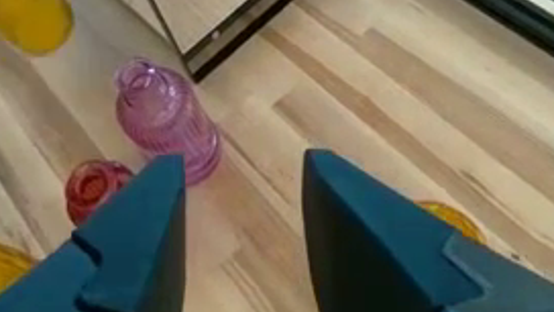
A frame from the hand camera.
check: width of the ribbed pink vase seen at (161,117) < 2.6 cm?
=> nope
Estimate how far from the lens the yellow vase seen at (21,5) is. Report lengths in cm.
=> 54.7 cm
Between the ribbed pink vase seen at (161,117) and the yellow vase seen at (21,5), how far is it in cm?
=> 16.2 cm
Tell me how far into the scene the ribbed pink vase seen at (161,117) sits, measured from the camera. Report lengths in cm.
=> 47.7 cm
